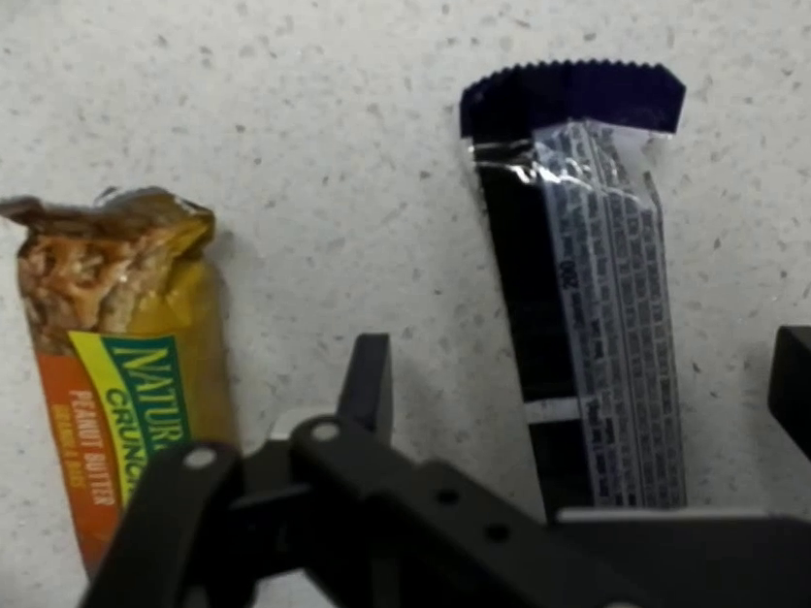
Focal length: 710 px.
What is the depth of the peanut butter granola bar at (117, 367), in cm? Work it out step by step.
Physical size ≈ 4.3 cm
Opposite edges: (43, 387), (221, 340)
Size in pixels = √((221 − 43)² + (387 − 340)²) = 184 px
Distance from the camera = focal length × physical size / size in pixels = 710 × 4.3 / 184 = 16.6 cm
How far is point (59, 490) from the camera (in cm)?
20.8
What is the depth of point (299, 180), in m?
0.170
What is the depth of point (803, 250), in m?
0.170
